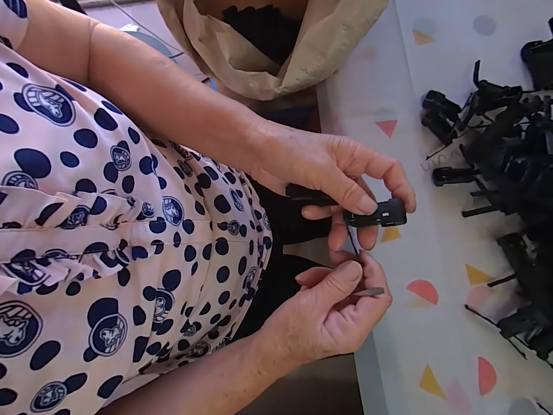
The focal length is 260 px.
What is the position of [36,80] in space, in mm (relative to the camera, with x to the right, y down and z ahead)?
(-170, -90, 187)

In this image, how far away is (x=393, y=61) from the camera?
351 mm

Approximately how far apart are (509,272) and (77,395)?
17.49 inches

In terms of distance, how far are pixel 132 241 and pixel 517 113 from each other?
440 mm

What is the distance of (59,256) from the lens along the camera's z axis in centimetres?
17.3

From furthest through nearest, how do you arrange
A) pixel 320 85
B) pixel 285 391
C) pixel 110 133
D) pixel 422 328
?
pixel 285 391 → pixel 320 85 → pixel 422 328 → pixel 110 133

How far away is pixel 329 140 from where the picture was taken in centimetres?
21.5

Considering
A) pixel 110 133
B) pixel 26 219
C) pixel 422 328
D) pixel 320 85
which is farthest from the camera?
pixel 320 85

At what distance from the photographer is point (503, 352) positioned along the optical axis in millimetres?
304

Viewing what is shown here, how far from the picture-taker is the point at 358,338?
207 mm

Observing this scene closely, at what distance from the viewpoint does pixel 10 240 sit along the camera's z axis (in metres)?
0.146

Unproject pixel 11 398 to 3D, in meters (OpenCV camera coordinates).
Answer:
(-0.158, 0.114, 0.158)

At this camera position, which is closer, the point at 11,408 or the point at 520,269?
the point at 11,408

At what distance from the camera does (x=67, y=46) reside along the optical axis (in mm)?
228

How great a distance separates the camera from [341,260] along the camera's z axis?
0.236 m

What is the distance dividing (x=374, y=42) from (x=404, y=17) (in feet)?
0.207

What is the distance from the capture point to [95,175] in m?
0.196

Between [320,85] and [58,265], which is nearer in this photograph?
[58,265]

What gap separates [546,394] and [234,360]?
0.351 metres

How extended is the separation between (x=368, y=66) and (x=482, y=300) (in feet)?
1.058

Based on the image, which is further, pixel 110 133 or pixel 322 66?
pixel 322 66

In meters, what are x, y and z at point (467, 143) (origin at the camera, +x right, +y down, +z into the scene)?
(0.242, -0.081, 0.335)

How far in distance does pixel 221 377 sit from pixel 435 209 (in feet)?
1.001
